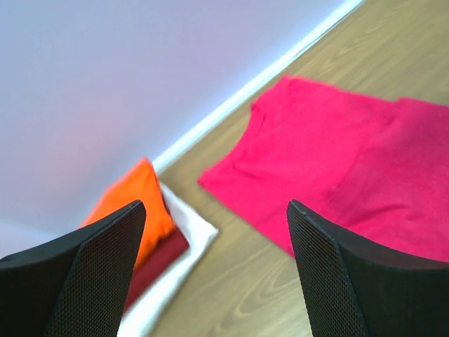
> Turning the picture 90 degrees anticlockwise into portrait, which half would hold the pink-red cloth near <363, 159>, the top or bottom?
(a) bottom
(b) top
(b) top
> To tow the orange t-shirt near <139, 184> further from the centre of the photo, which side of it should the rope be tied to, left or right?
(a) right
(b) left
(b) left
